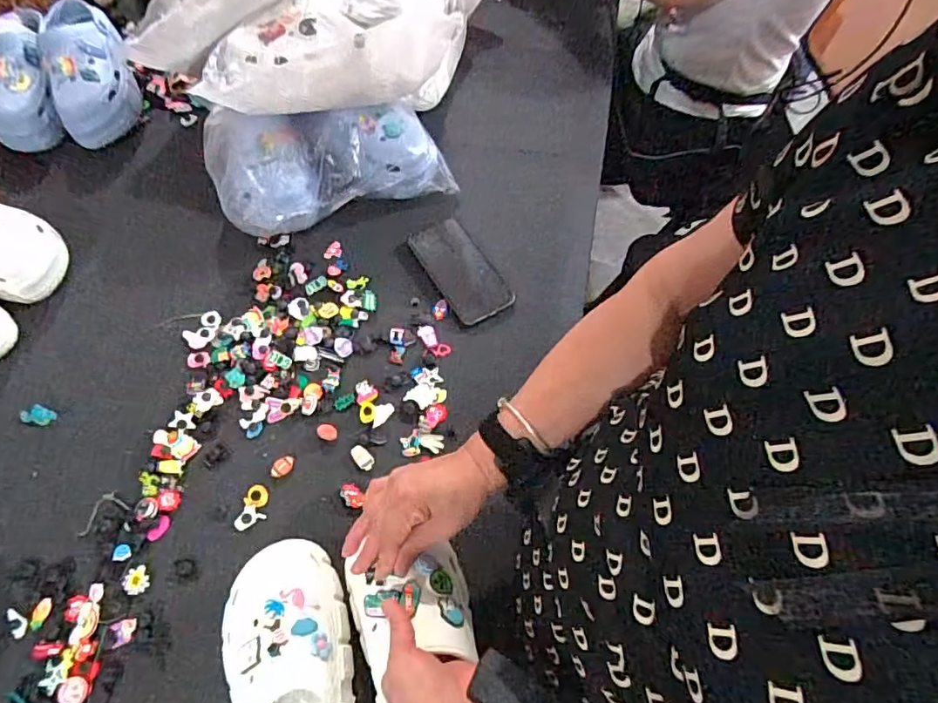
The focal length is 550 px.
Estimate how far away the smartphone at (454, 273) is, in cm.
74.2
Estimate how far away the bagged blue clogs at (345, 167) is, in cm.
75.3
